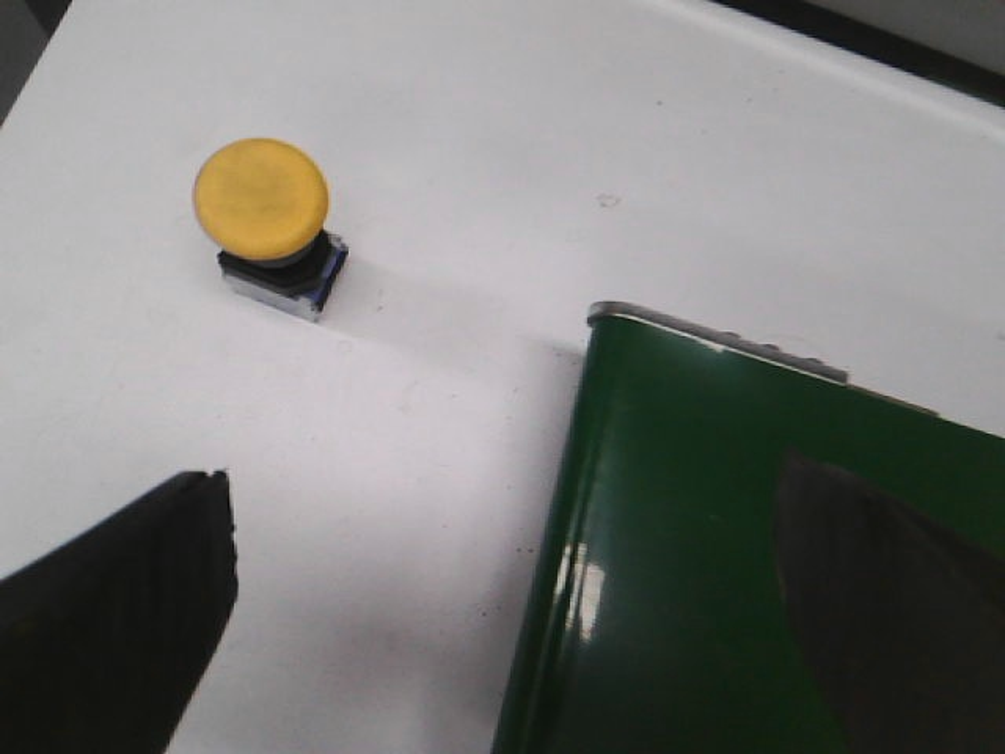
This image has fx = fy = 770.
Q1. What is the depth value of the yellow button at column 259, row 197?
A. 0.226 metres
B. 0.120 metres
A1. A

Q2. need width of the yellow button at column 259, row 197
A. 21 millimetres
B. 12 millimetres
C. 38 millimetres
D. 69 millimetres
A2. C

